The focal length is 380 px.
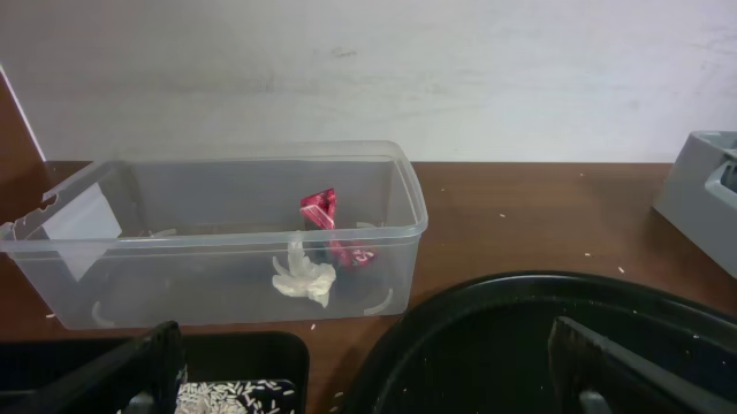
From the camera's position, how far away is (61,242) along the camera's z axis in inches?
9.86

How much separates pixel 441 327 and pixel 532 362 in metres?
0.072

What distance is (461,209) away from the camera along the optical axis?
486 mm

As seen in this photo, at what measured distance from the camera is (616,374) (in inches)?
2.78

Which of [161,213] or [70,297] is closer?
[70,297]

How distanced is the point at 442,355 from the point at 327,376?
0.089m

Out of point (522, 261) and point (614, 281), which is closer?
point (614, 281)

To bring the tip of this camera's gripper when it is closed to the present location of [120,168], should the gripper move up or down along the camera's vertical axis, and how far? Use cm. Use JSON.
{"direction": "up", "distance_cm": 7.6}

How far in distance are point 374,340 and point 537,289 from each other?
0.512ft

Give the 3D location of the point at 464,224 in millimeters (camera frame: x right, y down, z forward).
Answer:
(116, 21, 456)

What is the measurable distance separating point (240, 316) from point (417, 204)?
17.3 cm

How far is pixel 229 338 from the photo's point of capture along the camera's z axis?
0.841 feet

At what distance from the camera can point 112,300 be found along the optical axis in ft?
0.937

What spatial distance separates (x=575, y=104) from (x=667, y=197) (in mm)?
191

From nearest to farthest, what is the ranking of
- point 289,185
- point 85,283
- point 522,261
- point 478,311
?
1. point 85,283
2. point 478,311
3. point 522,261
4. point 289,185

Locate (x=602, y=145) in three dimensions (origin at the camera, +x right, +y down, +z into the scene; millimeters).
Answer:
(381, -102, 604)

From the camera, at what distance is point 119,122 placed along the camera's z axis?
57.9 cm

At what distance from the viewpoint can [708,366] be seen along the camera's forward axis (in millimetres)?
279

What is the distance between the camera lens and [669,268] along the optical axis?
38.2 centimetres

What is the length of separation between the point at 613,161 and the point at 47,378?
753 millimetres

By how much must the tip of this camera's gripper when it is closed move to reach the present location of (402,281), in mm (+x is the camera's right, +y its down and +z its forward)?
(28, 25, 205)

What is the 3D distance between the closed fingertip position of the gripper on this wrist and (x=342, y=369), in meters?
0.206

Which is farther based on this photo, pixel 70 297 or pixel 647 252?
pixel 647 252

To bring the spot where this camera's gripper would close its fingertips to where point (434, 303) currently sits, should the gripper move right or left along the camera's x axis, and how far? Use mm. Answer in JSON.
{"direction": "right", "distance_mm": 56}

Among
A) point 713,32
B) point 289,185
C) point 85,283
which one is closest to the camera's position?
point 85,283

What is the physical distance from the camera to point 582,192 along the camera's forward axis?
0.527 meters

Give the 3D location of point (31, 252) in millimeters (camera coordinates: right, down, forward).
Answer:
(-228, 30, 250)
